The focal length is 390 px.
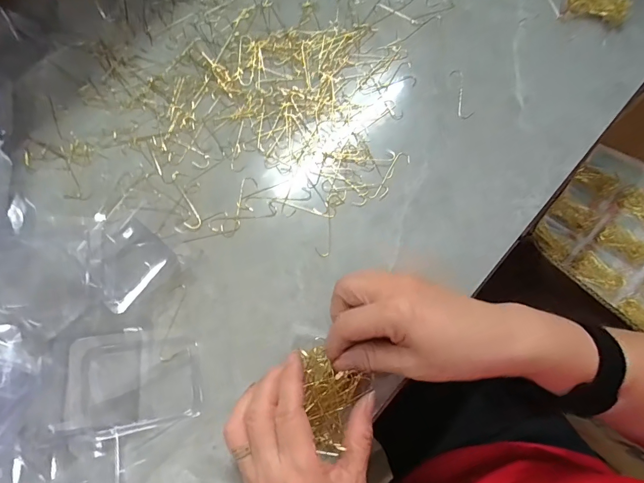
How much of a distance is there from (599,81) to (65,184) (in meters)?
0.55

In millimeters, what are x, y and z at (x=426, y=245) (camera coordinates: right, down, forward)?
(93, 3, 347)

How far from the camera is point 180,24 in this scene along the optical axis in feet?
1.47

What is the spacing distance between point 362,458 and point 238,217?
0.22 m

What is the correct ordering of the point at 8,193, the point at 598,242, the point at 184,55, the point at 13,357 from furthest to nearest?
the point at 598,242 → the point at 184,55 → the point at 8,193 → the point at 13,357

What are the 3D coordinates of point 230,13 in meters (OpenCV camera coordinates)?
(-0.107, -0.265, 0.456)

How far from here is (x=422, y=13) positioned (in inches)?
18.14

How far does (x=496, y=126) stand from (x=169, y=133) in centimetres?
33.7

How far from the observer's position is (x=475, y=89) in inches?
16.52

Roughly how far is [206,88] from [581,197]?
0.60 meters

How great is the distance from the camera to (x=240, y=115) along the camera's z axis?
0.40 metres

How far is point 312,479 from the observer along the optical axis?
229mm

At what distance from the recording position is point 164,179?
0.37m

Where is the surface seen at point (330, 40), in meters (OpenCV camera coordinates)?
(0.010, -0.225, 0.436)

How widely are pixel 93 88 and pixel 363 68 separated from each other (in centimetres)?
28.7

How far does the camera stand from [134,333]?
32.0 cm

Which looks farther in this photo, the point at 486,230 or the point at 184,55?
the point at 184,55

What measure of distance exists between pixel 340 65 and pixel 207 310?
0.29m

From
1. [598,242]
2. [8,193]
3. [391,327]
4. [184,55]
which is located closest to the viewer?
[391,327]

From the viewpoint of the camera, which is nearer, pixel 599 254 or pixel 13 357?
pixel 13 357

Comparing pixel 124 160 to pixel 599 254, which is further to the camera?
pixel 599 254

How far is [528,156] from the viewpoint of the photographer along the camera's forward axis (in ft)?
1.29

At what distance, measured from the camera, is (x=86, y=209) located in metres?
0.36
